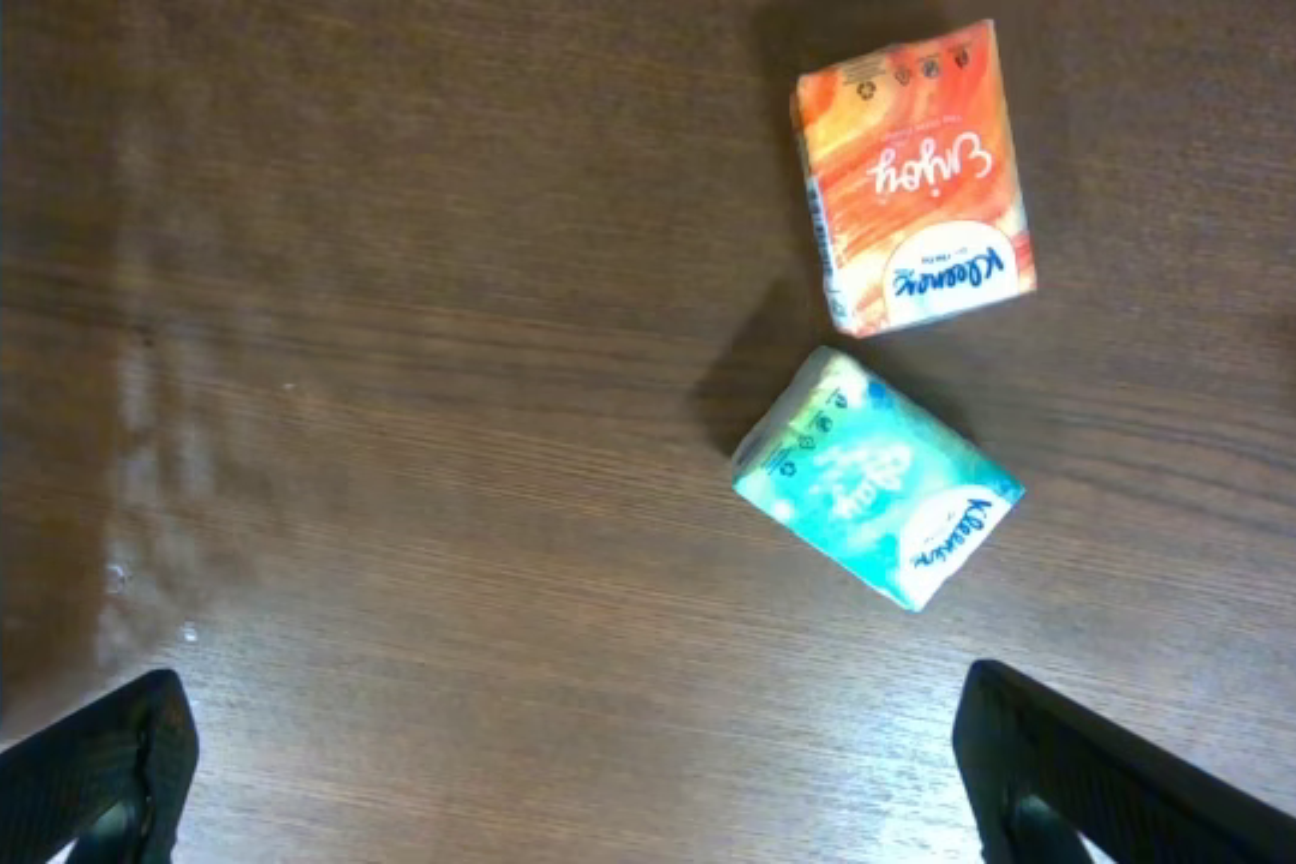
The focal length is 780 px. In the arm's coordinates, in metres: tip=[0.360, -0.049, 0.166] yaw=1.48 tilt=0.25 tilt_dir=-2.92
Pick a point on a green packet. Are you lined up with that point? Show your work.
Green packet: at (853, 466)
Where the gripper would land: (619, 421)
Gap right in the image ≈ 0.072 m
Gap up in the image ≈ -0.007 m
Image right, in the arm's axes = (cos(yaw), sin(yaw)) = (cos(1.48), sin(1.48)) = (0.091, 0.996)
Image up, in the arm's axes = (-sin(yaw), cos(yaw)) = (-0.996, 0.091)
Move = gap right × image right + gap up × image up = 0.072 × (0.091, 0.996) + (-0.007) × (-0.996, 0.091) = (0.014, 0.071) m
New position = tip + move = (0.360, -0.049) + (0.014, 0.071) = (0.374, 0.022) m
Distance to move = √(0.014² + 0.071²) = 0.072 m
Lined up (within 0.02 m)? 0.072 ≥ 0.02, so no
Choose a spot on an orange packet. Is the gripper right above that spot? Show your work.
Orange packet: at (901, 118)
Where the gripper would land: (619, 421)
Gap right in the image ≈ 0.076 m
Gap up in the image ≈ 0.092 m
Image right, in the arm's axes = (cos(yaw), sin(yaw)) = (cos(1.48), sin(1.48)) = (0.091, 0.996)
Image up, in the arm's axes = (-sin(yaw), cos(yaw)) = (-0.996, 0.091)
Move = gap right × image right + gap up × image up = 0.076 × (0.091, 0.996) + 0.092 × (-0.996, 0.091) = (-0.085, 0.084) m
New position = tip + move = (0.360, -0.049) + (-0.085, 0.084) = (0.275, 0.035) m
Distance to move = √((-0.085)² + 0.084²) = 0.120 m
Lined up (within 0.02 m)? 0.120 ≥ 0.02, so no
